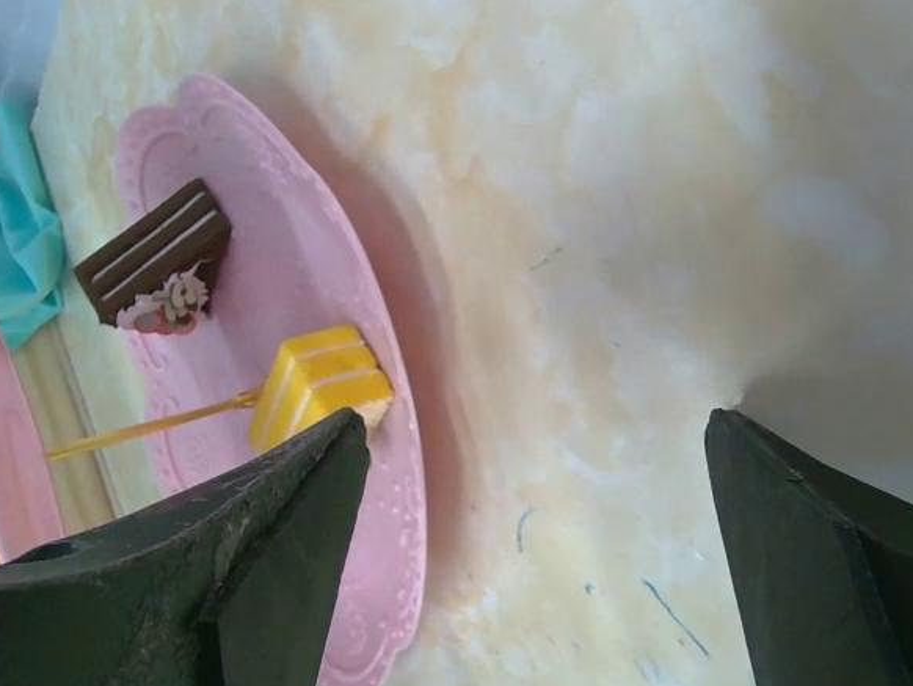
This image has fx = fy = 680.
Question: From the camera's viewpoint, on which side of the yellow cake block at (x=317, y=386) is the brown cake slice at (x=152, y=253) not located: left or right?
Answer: Right

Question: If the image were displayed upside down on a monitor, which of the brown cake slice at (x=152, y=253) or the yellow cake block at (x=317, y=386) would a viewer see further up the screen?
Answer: The yellow cake block

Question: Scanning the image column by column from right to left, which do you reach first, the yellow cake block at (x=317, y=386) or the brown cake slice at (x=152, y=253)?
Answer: The yellow cake block

